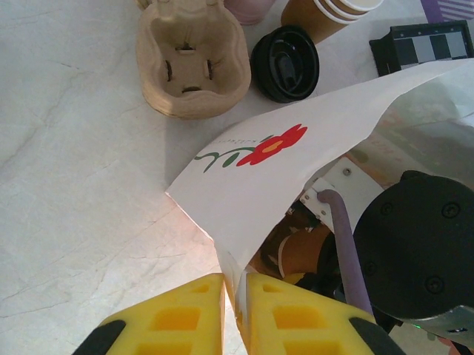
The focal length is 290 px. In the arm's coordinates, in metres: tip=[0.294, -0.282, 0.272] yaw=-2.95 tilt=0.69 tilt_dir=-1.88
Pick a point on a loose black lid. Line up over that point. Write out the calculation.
Loose black lid: pixel (284, 63)
Where the gripper would land: (150, 238)
Error right in the image ≈ 0.156 m
Error up in the image ≈ 0.219 m
Image right, in the arm's axes = (cos(yaw), sin(yaw)) = (cos(-2.95), sin(-2.95)) = (-0.982, -0.190)
Image up, in the arm's axes = (-sin(yaw), cos(yaw)) = (0.190, -0.982)
Move = error right × image right + error up × image up = 0.156 × (-0.982, -0.190) + 0.219 × (0.190, -0.982) = (-0.112, -0.245) m
New position = tip + move = (0.294, -0.282) + (-0.112, -0.245) = (0.182, -0.527) m
Distance to move = √((-0.112)² + (-0.245)²) = 0.269 m
Lined up already (within 0.02 m)? 0.269 ≥ 0.02, so no
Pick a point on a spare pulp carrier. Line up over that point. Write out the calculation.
Spare pulp carrier: pixel (191, 63)
Where the gripper would land: (150, 238)
Error right in the image ≈ 0.031 m
Error up in the image ≈ 0.186 m
Image right, in the arm's axes = (cos(yaw), sin(yaw)) = (cos(-2.95), sin(-2.95)) = (-0.982, -0.190)
Image up, in the arm's axes = (-sin(yaw), cos(yaw)) = (0.190, -0.982)
Move = error right × image right + error up × image up = 0.031 × (-0.982, -0.190) + 0.186 × (0.190, -0.982) = (0.005, -0.189) m
New position = tip + move = (0.294, -0.282) + (0.005, -0.189) = (0.299, -0.471) m
Distance to move = √(0.005² + (-0.189)²) = 0.189 m
Lined up already (within 0.02 m)? 0.189 ≥ 0.02, so no
